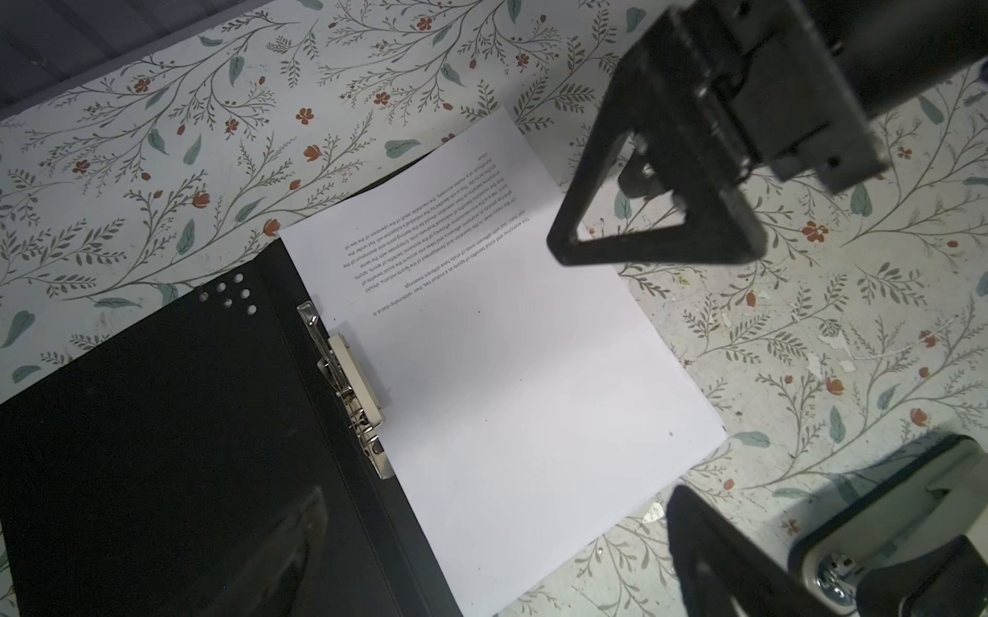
Query: Along the direction of approach, how far does the files at (508, 374) lie ahead of the tips in cm? A rough figure will do. Spell it out.
Result: fifteen centimetres
Query: Should the hand be moved left or right to match up with the metal clip at (353, 384)?
Result: left
Query: In image terms, is the folder at (160, 428) left of the end effector?
Result: yes
Query: how far in front of the tool tip is the metal clip at (353, 384), along the approach
Use cm. A rough figure will do. Spell it out.
Result: fourteen centimetres
